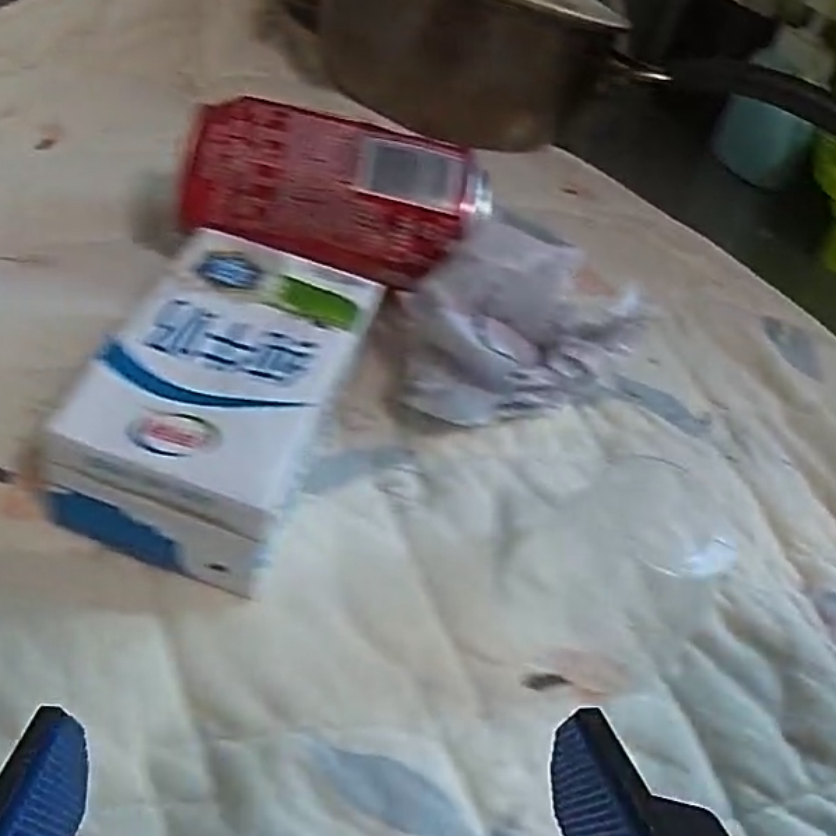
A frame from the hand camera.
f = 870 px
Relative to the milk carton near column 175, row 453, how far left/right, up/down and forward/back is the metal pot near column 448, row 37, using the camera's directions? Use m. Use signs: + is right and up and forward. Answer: (0.103, 0.232, 0.189)
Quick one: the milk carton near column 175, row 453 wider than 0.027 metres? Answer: Yep
